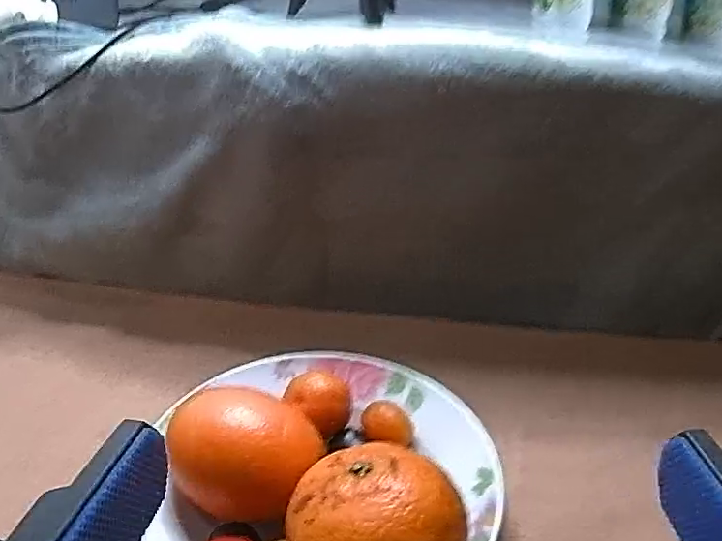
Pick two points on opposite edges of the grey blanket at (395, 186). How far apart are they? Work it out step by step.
True size ≈ 17.7 cm
Edge pixels: (383, 311), (413, 24)
Size in pixels = sqrt((413 - 383)^2 + (311 - 24)^2) = 289 px
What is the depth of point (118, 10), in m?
0.439
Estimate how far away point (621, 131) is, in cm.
30.4
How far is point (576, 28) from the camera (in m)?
0.437
